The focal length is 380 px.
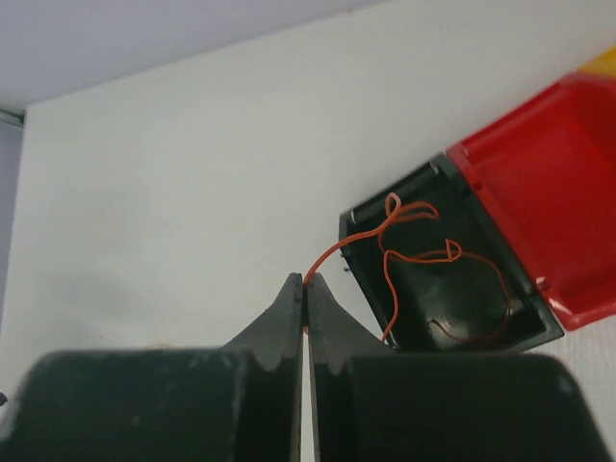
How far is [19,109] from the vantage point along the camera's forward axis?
0.775m

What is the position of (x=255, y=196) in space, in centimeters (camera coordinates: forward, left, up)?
(48.2, 6.9, 5.0)

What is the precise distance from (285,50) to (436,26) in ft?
0.619

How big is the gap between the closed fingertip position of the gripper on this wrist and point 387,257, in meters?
0.256

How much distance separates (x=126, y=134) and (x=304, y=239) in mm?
378

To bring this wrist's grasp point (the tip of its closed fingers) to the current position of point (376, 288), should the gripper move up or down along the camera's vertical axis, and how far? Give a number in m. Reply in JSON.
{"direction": "down", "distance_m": 0.028}

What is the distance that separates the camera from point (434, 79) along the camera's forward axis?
395mm

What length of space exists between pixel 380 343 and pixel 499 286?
1.005 ft

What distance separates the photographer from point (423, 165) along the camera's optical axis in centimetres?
35.6

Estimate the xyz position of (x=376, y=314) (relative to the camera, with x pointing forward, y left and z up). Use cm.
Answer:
(32.1, -5.8, -6.7)

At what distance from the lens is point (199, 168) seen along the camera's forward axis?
530 millimetres

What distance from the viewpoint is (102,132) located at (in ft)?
2.099

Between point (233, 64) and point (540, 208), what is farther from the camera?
point (233, 64)

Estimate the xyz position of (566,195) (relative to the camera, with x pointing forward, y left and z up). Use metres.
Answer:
(0.328, -0.227, 0.035)

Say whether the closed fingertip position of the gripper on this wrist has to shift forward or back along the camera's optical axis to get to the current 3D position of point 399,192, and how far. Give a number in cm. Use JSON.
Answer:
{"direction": "forward", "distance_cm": 21.3}

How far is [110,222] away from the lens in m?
0.604

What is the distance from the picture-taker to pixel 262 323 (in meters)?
0.094

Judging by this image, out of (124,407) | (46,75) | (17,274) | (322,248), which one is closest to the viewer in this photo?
(124,407)

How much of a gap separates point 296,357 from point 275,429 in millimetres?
21

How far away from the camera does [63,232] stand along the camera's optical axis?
0.659m

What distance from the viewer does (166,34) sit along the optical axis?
0.511 m

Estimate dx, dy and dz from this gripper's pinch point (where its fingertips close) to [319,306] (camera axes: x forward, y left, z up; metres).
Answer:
(-0.044, -0.004, -0.002)

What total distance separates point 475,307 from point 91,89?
71.0cm

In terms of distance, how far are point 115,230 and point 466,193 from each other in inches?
20.82

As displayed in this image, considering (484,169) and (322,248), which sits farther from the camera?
(322,248)

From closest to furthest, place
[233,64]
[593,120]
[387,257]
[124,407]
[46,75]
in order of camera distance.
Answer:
[124,407]
[593,120]
[387,257]
[233,64]
[46,75]
